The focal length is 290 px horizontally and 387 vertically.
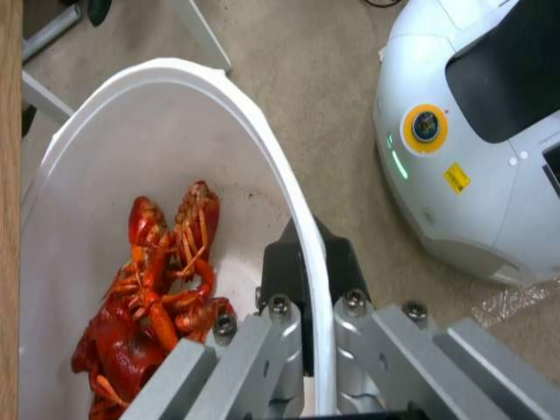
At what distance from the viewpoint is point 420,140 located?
1.865ft

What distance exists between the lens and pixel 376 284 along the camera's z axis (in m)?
0.755

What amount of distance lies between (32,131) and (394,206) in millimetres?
1542

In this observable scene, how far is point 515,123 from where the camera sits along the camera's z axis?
0.521m

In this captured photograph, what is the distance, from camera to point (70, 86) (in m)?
1.303

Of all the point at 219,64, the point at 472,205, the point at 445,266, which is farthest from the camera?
the point at 219,64

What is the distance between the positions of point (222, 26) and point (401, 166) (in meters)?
0.829

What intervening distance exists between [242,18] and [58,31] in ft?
3.398

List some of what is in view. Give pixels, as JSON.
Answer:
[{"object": "container", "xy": [175, 117]}]

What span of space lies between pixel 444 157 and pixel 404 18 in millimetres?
279

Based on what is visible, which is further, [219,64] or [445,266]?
[219,64]

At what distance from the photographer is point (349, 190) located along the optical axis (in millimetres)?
831

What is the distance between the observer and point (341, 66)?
92.3 centimetres

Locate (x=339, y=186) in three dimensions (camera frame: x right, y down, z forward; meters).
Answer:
(0.175, -0.055, 0.841)

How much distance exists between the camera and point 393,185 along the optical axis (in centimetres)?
69.3

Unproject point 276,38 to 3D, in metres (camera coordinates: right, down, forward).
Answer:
(-0.016, -0.467, 1.017)

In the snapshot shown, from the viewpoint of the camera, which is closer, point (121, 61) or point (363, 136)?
point (363, 136)

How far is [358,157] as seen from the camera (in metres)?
0.842
